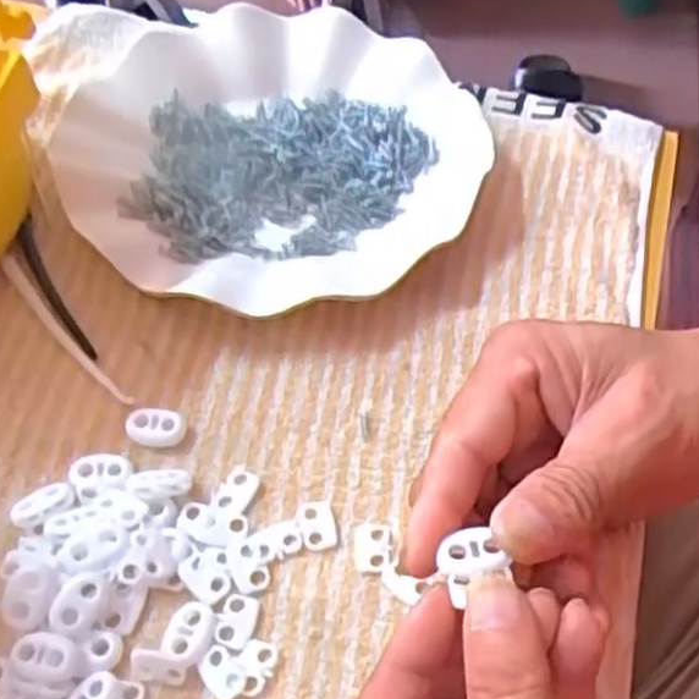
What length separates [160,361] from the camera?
1.240 ft

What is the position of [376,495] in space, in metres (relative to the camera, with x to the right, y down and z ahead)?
(0.011, 0.056, 0.339)

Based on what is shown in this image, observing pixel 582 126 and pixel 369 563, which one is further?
pixel 582 126

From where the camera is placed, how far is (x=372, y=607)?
31.0 centimetres

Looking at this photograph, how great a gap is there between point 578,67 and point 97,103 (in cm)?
108.7

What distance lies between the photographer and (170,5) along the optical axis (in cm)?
115.0

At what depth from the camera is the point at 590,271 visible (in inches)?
15.95

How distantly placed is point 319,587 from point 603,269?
0.649ft

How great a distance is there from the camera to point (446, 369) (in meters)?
0.372

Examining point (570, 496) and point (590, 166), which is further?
point (590, 166)

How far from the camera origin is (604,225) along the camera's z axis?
419mm

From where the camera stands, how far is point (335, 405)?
36.2 cm

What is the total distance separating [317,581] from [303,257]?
0.148 m

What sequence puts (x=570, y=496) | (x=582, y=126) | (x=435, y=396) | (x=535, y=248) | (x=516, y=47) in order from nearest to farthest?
(x=570, y=496)
(x=435, y=396)
(x=535, y=248)
(x=582, y=126)
(x=516, y=47)

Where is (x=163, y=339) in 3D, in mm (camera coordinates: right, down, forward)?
(-76, -3, 386)

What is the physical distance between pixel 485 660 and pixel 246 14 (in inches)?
13.95

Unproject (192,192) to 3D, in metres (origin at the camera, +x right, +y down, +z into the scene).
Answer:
(-0.069, -0.069, 0.419)

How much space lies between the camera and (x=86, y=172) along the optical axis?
1.357ft

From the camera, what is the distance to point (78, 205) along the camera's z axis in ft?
1.307

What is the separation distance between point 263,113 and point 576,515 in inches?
10.94

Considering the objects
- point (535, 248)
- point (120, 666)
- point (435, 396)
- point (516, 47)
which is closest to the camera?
point (120, 666)

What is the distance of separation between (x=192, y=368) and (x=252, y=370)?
0.025 metres
